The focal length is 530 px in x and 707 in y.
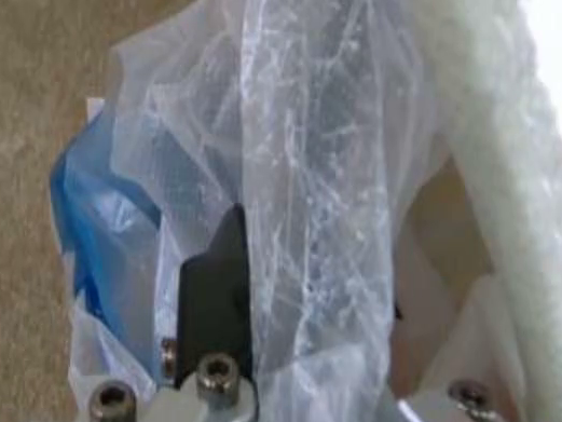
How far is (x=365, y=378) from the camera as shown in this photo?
0.098 metres

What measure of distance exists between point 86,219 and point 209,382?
8.1 centimetres

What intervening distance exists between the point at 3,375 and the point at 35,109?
18.8 centimetres

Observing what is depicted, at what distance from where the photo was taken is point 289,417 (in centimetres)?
9.5

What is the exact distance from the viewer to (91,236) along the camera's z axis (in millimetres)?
154

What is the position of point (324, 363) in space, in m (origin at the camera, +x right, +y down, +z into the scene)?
(0.008, 0.021, 0.097)

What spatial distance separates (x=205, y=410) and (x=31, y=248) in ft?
1.248

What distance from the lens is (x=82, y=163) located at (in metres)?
0.158

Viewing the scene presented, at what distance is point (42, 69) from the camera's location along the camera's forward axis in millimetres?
480

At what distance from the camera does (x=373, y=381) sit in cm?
9.9

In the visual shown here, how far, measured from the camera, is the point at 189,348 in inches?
4.11

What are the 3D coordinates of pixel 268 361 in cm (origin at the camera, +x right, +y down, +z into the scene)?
(-0.3, 2.1, 9.8)

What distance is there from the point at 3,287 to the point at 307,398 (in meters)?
0.374

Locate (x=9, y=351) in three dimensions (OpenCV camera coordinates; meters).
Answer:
(-0.209, 0.081, 0.378)

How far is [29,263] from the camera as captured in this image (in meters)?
0.408

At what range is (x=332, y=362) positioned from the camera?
98 mm
